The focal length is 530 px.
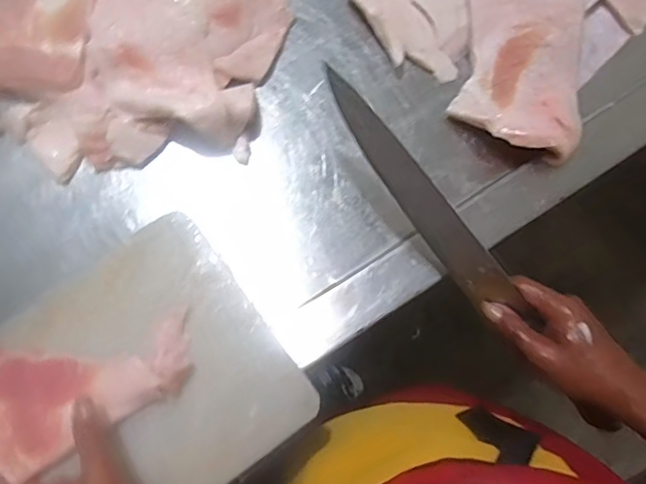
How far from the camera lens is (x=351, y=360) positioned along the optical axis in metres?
1.286

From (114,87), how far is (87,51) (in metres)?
0.045

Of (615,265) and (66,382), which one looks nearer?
(66,382)

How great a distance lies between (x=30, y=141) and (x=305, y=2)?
1.069 ft

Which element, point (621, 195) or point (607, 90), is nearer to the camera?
point (607, 90)

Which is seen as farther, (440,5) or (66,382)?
(440,5)

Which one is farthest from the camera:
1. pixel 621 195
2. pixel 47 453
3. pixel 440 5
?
pixel 621 195

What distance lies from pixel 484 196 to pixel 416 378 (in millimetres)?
836

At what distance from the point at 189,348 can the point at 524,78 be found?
0.431m

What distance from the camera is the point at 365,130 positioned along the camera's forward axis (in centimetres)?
45.8

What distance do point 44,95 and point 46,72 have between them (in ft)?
0.087

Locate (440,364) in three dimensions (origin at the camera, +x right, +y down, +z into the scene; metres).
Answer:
(0.273, 0.293, 1.296)

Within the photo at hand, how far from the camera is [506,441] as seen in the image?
0.486 metres

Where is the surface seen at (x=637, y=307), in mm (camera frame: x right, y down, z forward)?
(834, 177, 1501)

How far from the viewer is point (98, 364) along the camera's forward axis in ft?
1.469

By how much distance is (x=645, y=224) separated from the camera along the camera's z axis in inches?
58.09

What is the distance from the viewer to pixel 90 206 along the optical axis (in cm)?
51.5

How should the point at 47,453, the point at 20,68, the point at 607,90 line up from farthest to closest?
the point at 607,90 > the point at 20,68 > the point at 47,453

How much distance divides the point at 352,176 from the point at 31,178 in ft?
1.066

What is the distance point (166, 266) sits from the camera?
0.496 metres

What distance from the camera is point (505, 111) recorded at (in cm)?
54.3

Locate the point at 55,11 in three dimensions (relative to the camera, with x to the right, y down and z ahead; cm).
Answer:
(-27.0, -23.1, 50.9)

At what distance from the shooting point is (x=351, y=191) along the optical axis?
549 millimetres
